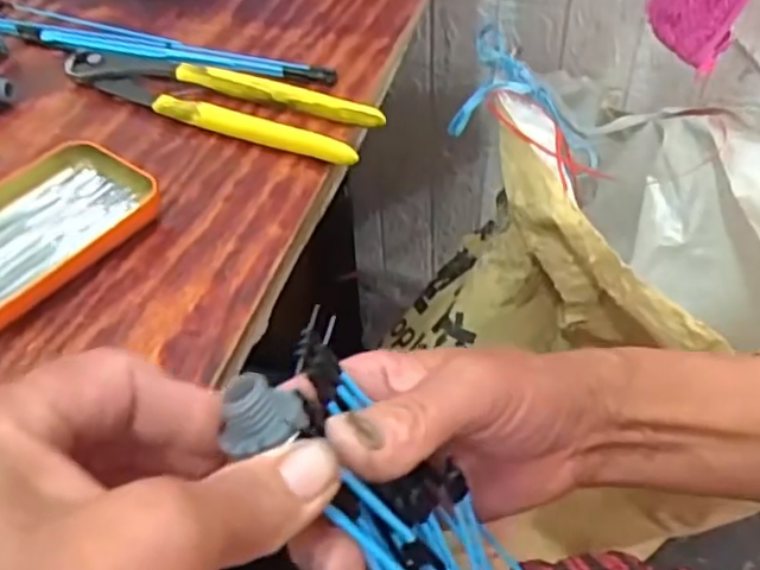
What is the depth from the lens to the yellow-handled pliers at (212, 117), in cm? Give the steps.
Edges: (68, 55), (357, 152)
Actual span parallel to the image plane ~ 18.3 cm
Span in pixels = sqrt((357 - 68)**2 + (152 - 55)**2) = 305 px
Focal length ~ 760 px
Depth = focal length * actual span / span in pixels = 760 * 18.3 / 305 = 45.6 cm
